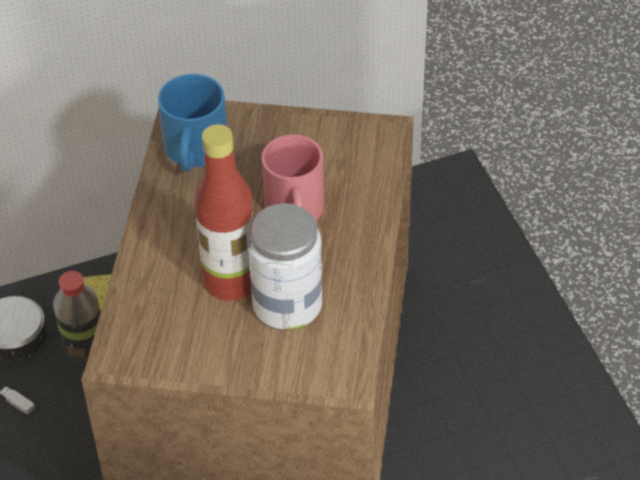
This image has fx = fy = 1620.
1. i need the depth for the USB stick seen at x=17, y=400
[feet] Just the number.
6.7
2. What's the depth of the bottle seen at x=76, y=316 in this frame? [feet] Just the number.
6.6
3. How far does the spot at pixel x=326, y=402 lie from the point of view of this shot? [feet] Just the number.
5.5
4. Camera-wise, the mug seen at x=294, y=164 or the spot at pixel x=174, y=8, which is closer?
mug seen at x=294, y=164
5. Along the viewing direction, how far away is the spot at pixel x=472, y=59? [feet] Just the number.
11.2
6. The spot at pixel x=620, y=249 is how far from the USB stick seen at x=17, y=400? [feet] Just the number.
4.6
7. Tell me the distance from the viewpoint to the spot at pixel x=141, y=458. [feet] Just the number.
6.0
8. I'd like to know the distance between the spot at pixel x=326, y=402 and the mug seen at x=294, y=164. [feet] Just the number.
1.0
